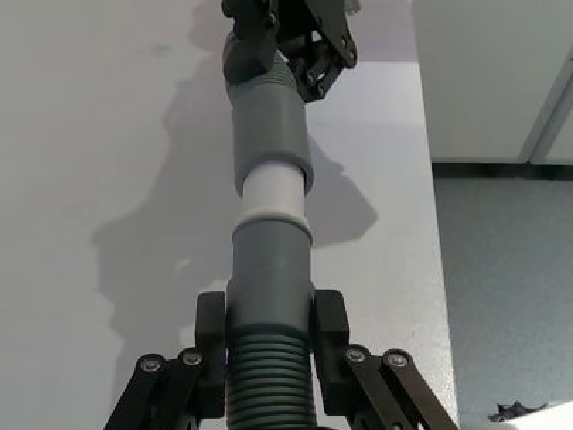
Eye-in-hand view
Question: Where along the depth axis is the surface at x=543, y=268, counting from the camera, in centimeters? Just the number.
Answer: 113.1

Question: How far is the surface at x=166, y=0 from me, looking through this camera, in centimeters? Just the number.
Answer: 45.1

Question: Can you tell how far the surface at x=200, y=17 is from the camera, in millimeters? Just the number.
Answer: 438

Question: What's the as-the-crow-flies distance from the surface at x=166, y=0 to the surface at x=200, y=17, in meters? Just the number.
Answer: 0.038

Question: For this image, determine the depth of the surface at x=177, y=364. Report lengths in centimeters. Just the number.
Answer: 14.7

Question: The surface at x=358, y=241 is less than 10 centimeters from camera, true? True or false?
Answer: False

